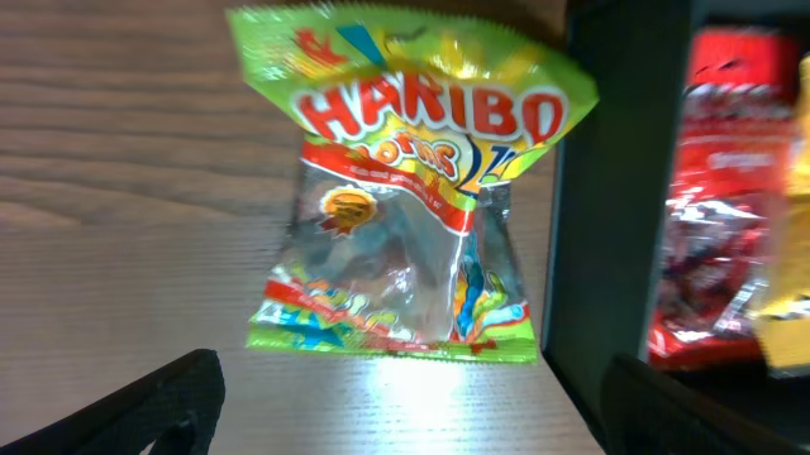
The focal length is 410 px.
Question: Would turning the camera to the left make the dark container at (630, 36) drift toward the edge of the frame?
Answer: yes

Question: Moving sideways, through which edge could the dark container at (630, 36) leave the frame only after the longer trip: left or right?
Answer: left

